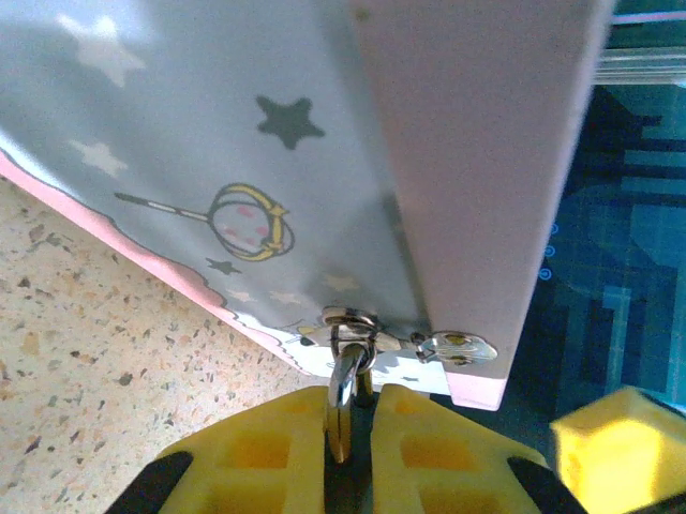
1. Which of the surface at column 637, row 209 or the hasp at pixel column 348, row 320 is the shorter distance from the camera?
The hasp at pixel column 348, row 320.
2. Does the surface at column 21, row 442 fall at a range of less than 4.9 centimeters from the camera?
Nope.
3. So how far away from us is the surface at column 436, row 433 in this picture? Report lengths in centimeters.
About 7.0 centimeters.
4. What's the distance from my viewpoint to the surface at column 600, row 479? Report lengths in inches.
About 5.9 inches.
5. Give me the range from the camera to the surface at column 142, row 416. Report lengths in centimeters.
About 11.2 centimeters.
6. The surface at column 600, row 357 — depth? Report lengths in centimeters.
About 58.7 centimeters.
